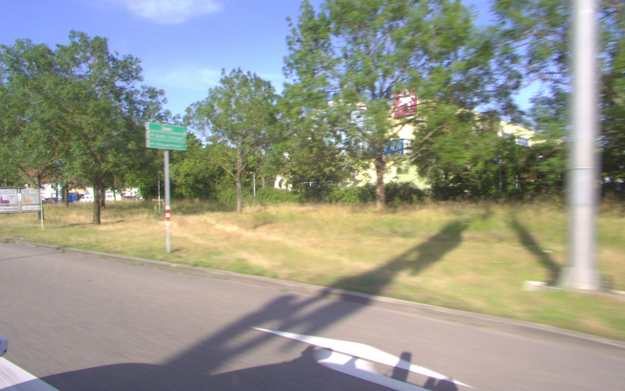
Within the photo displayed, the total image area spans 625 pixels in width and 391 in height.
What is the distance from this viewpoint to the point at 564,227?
9100 millimetres

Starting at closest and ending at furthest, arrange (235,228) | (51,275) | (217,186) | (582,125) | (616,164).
(582,125)
(51,275)
(235,228)
(616,164)
(217,186)

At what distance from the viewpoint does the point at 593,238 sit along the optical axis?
17.1ft

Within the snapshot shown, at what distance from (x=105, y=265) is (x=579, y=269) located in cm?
959

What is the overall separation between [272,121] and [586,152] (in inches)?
592

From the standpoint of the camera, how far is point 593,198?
523cm

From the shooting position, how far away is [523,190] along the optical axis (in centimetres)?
2437

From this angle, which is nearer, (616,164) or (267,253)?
(267,253)

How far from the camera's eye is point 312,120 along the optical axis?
1332 centimetres

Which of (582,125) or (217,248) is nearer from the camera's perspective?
(582,125)

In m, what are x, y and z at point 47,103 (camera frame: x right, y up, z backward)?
(-11.94, 4.00, -16.97)

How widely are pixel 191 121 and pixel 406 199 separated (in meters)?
16.2

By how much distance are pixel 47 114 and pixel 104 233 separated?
18.1 ft

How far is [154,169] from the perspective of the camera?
33.8 metres

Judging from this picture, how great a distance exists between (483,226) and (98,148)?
53.4 feet

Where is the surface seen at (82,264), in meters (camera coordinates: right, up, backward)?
(-5.38, -1.56, -8.77)

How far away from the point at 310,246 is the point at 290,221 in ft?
15.5

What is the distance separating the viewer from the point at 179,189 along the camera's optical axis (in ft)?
166

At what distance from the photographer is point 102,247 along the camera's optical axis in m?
10.8

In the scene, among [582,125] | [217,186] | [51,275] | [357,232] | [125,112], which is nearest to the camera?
[582,125]

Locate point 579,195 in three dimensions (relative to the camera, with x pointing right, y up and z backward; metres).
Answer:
(4.04, -0.01, -5.31)

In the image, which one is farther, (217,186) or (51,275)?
(217,186)

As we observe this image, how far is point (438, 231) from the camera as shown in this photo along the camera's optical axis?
35.6ft
